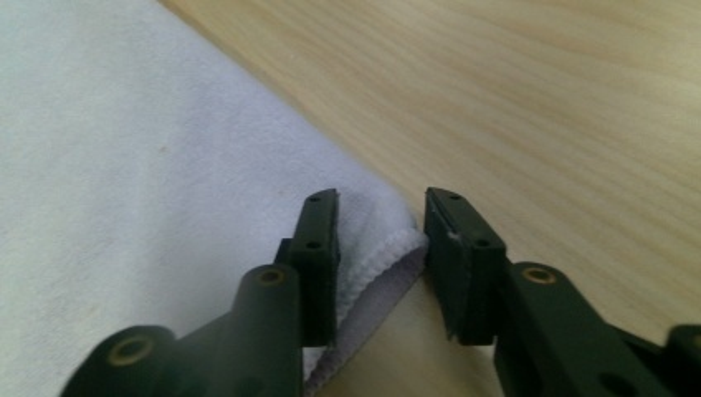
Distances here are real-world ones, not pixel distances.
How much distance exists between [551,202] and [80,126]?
7.24 inches

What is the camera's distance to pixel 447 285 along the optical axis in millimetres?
82

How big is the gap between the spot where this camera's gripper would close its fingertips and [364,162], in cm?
2.2

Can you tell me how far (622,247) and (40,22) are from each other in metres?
0.28

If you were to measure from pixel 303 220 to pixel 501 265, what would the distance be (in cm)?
4.3

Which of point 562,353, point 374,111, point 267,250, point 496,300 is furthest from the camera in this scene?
point 374,111

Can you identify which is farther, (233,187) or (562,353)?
(233,187)

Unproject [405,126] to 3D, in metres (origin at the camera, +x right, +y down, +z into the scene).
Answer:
(0.021, -0.027, 0.133)

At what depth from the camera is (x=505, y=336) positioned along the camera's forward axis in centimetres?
7.0

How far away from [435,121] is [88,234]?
0.12 metres

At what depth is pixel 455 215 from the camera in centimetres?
8.1

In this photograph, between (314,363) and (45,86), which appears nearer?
(314,363)

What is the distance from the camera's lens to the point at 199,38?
0.537 ft

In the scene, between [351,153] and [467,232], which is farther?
[351,153]

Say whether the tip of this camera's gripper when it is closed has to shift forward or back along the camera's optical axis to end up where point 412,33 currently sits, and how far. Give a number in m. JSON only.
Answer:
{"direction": "forward", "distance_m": 0.038}

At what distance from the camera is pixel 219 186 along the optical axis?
11.6cm

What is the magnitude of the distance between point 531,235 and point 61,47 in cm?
22.4

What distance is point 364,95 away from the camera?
0.463 ft

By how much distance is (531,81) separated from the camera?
134 millimetres

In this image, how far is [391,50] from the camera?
0.487ft

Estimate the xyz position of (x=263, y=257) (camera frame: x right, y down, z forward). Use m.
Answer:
(-0.024, 0.016, 0.099)

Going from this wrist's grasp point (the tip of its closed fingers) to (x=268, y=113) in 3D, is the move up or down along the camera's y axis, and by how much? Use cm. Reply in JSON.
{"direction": "up", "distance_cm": 3.7}

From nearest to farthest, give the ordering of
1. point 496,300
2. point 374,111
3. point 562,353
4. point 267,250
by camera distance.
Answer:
1. point 562,353
2. point 496,300
3. point 267,250
4. point 374,111

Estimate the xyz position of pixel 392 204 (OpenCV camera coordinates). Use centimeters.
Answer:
(1.2, 0.2, 10.0)

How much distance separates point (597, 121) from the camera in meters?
0.12

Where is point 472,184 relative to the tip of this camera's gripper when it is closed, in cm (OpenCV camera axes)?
(3.2, -1.1, 0.9)
